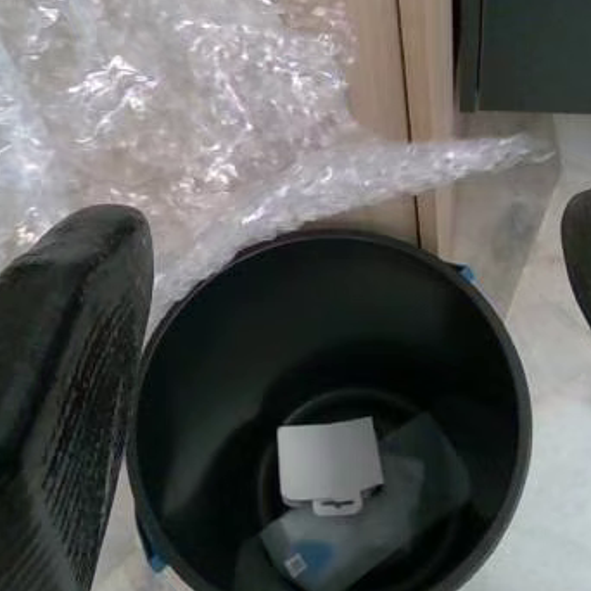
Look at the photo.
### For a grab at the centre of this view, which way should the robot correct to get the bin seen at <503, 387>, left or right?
right

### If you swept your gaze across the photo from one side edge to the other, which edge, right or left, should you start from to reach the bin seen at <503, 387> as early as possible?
right

